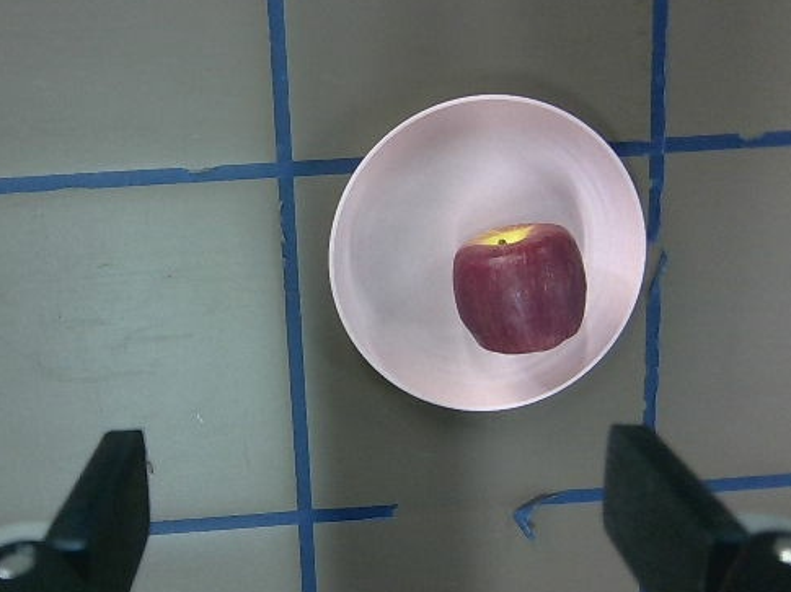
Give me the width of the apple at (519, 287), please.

7.3 cm

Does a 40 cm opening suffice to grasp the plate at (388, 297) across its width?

Yep

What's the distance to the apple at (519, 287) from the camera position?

41.9 cm

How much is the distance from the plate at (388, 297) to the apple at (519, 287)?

9.7 cm

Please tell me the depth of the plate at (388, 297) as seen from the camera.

49.0 cm

